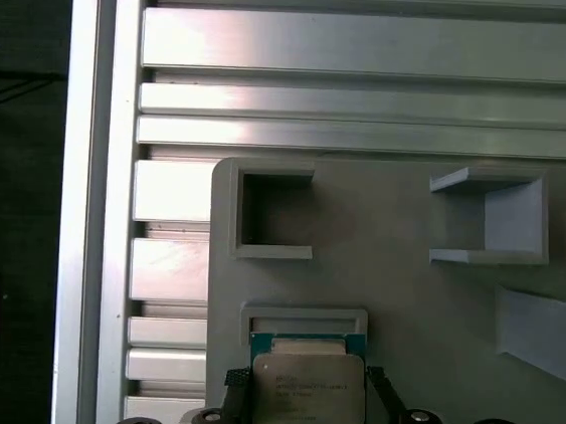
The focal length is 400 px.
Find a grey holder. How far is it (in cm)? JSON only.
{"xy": [500, 203], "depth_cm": 18.2}
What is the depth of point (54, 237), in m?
1.035
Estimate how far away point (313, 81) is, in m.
0.207
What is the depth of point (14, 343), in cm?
101.6
